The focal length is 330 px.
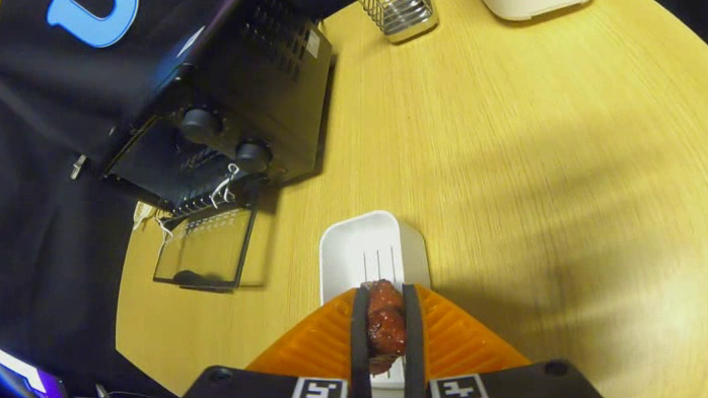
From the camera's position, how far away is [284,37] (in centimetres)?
35.6

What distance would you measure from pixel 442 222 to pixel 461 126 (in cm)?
10.1

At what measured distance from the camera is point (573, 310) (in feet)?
0.538

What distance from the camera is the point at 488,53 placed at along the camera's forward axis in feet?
0.939

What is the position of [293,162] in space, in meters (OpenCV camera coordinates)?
(-0.063, -0.042, 0.341)

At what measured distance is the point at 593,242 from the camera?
0.172 meters

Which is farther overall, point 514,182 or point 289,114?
point 289,114

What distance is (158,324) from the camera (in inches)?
19.38

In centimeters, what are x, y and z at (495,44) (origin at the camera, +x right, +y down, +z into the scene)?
(14.5, -18.0, 28.5)

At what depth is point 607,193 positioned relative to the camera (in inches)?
6.93

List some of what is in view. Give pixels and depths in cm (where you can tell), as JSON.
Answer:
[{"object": "meat", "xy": [386, 327]}, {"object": "black toaster oven", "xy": [230, 100], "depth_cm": 27.5}, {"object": "white tray", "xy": [373, 247], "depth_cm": 26.2}, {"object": "wooden table", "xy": [586, 166], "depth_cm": 19.1}]

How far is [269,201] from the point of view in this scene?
1.327ft

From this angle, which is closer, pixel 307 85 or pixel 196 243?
pixel 307 85

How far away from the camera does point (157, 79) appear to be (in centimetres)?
29.1

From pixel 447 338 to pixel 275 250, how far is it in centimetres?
28.9

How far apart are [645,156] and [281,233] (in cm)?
35.5

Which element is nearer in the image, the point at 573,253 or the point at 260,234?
the point at 573,253

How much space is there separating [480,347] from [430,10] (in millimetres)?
410
